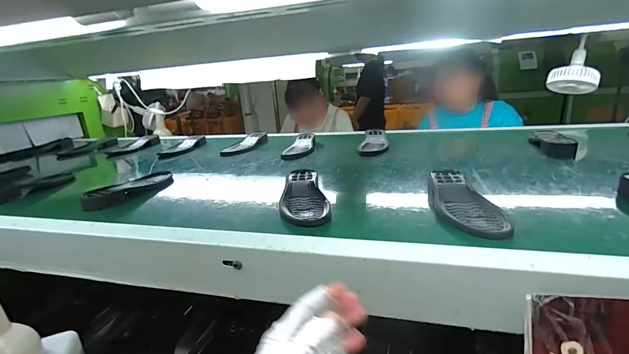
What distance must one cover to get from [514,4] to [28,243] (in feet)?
4.907

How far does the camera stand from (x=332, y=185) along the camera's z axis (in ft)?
2.070

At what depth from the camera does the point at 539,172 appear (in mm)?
631

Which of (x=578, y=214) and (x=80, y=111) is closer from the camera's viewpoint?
(x=578, y=214)

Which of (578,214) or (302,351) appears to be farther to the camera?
(578,214)

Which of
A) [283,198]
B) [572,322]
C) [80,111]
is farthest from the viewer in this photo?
[80,111]

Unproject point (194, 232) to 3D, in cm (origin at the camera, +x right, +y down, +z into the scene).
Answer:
(-17.4, 8.0, 48.3)

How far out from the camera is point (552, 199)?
51.4 centimetres

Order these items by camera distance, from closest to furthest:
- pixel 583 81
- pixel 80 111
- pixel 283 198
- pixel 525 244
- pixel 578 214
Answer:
pixel 525 244 → pixel 578 214 → pixel 283 198 → pixel 583 81 → pixel 80 111

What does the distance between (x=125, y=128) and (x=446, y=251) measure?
1790 millimetres

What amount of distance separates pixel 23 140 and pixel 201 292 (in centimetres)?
153.7

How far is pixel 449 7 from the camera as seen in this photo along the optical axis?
108.7 centimetres

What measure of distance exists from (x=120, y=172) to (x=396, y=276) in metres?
1.630

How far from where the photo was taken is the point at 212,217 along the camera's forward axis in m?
0.540

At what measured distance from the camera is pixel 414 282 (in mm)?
368

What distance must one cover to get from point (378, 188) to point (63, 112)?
65.61 inches

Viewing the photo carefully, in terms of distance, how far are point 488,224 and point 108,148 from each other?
57.30 inches

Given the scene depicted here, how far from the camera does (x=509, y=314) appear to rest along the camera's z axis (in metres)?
0.349

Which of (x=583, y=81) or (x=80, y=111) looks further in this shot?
(x=80, y=111)

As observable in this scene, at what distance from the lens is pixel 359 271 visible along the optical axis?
15.27 inches

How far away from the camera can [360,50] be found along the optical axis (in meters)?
1.167

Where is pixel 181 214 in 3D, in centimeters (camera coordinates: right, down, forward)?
(-22.6, 6.4, 56.9)

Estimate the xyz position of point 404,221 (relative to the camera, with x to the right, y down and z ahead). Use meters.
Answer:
(0.131, 0.064, 0.487)
